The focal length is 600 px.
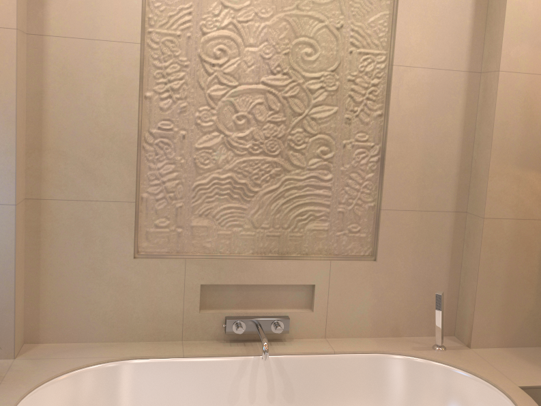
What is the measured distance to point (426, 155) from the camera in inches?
106

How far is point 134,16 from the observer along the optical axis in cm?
239

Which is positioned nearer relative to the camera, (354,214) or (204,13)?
(204,13)

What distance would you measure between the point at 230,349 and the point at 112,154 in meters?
0.95

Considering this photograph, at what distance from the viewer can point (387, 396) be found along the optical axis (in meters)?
2.60

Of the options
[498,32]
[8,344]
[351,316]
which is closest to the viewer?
[8,344]

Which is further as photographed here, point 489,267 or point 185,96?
point 489,267

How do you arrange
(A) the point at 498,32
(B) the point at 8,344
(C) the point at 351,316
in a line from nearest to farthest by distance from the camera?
(B) the point at 8,344 < (A) the point at 498,32 < (C) the point at 351,316

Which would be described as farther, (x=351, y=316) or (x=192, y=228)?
(x=351, y=316)

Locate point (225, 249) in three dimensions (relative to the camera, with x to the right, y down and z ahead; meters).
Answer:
(-0.19, 0.20, 2.64)

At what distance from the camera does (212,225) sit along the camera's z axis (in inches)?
103

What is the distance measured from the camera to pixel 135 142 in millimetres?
2473

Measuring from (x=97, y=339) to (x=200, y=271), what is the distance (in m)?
0.51

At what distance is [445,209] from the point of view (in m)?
2.76

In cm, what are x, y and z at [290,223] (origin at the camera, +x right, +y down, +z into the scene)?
(9, 9, 267)

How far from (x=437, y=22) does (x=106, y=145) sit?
151cm

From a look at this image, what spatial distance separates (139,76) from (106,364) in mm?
1141

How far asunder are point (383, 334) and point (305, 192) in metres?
0.77

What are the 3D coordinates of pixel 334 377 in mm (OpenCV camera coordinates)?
(274, 744, 2588)

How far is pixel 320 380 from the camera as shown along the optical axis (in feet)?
8.44

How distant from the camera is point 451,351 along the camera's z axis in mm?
2676

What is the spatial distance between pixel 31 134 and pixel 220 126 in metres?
0.74

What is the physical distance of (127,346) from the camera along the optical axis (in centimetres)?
255
